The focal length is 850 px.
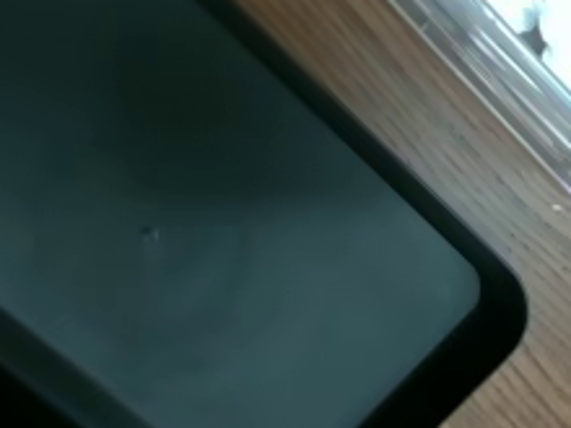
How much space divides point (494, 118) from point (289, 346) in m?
0.13

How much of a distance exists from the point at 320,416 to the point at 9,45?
19.7 cm

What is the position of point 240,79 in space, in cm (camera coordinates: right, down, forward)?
(-1.7, -5.3, 34.9)

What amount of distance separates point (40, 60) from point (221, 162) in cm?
7.8

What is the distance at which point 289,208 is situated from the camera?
35.7 cm

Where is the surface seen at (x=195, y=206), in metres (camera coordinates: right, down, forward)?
(-0.035, -0.003, 0.358)

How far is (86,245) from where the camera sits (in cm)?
36.1

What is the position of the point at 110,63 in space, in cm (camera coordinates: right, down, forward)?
(-6.6, -5.8, 34.9)

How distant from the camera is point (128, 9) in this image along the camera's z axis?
0.34 m

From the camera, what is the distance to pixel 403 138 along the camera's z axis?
0.35m

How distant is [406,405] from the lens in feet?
1.21

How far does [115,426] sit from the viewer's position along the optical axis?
37.4cm

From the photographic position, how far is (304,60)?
1.142ft

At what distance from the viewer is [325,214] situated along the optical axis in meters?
0.36

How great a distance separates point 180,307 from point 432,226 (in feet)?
0.37

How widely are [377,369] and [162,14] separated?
0.563 ft

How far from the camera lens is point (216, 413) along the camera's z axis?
0.37 meters
